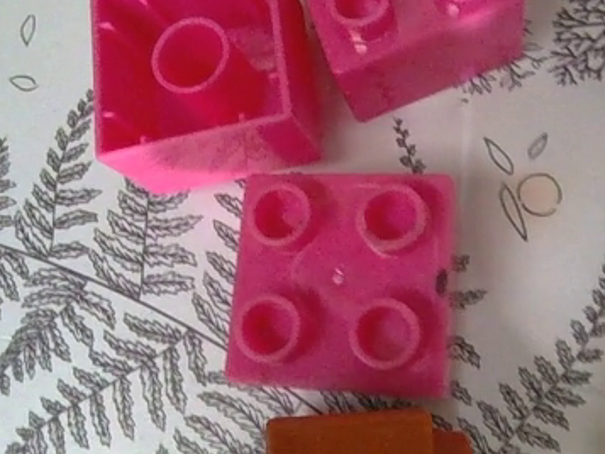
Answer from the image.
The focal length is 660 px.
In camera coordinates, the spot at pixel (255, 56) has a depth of 120 millimetres.
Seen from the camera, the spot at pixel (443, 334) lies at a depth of 88 millimetres.
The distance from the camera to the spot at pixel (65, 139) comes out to 137 millimetres.
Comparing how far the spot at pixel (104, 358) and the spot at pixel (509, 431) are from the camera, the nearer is the spot at pixel (509, 431).
